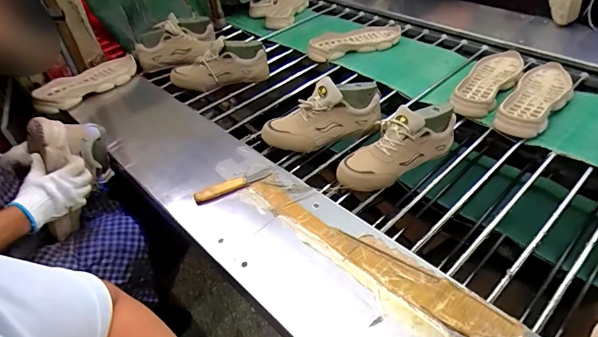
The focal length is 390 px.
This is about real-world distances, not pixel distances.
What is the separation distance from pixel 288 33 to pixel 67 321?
4.227ft

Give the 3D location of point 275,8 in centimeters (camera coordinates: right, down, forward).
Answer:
(-8.6, -59.1, 144.9)

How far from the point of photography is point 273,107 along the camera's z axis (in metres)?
1.12

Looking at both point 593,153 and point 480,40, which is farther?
point 480,40

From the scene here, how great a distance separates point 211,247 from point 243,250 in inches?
2.38

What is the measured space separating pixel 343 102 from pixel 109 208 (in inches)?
24.99

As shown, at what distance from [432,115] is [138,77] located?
33.38 inches

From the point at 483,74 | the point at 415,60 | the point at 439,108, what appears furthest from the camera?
the point at 415,60

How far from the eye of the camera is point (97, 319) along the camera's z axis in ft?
1.09

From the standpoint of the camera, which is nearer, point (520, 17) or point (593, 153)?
point (593, 153)

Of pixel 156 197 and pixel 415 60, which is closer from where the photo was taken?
pixel 156 197

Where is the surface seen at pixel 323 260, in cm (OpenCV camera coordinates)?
(4.2, 15.7, 66.9)

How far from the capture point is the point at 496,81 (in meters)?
1.07

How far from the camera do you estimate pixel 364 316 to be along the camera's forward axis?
588 mm

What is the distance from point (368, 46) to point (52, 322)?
3.863 ft

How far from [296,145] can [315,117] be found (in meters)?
0.08

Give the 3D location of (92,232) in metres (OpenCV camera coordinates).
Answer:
(-0.482, 0.148, 0.916)

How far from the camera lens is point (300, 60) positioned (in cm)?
122.7

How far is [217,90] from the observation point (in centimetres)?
115.0

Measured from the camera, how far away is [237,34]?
1372mm

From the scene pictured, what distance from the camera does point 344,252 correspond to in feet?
2.21

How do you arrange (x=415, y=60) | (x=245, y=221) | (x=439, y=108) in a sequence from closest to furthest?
(x=245, y=221) → (x=439, y=108) → (x=415, y=60)

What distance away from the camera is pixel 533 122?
0.90 meters
